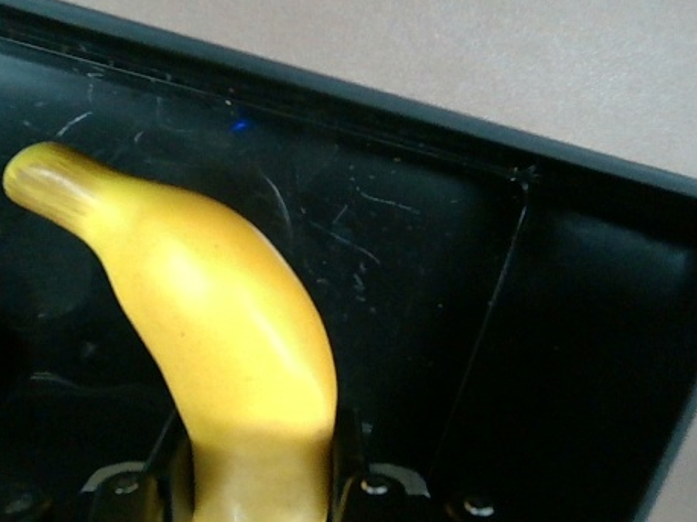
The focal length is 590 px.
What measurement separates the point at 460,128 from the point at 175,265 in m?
0.10

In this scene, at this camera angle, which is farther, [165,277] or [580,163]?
[580,163]

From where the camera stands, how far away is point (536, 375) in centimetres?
21.9

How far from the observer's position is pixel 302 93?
175 millimetres

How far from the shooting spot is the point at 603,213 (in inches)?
8.10

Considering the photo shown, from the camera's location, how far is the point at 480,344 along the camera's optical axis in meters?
0.25

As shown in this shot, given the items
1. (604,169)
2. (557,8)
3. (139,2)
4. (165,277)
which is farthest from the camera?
(557,8)

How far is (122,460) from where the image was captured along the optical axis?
23.9 cm

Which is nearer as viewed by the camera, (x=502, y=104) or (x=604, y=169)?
(x=604, y=169)

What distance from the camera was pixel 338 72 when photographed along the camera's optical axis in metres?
0.21

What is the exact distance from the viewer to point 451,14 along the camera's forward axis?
21.2cm

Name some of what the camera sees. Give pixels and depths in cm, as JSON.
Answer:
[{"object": "box floor", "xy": [601, 326], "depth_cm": 19.9}, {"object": "yellow banana", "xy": [222, 326], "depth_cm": 13.1}]

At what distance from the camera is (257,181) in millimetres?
217

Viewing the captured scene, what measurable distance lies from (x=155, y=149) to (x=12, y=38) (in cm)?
6.1

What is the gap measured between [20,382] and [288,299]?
0.15 meters

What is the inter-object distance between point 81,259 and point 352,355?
0.11 meters

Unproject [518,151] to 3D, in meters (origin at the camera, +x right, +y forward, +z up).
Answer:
(0.054, 0.193, 0.035)

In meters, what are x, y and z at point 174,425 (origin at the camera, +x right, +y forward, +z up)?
(-0.044, 0.147, -0.041)
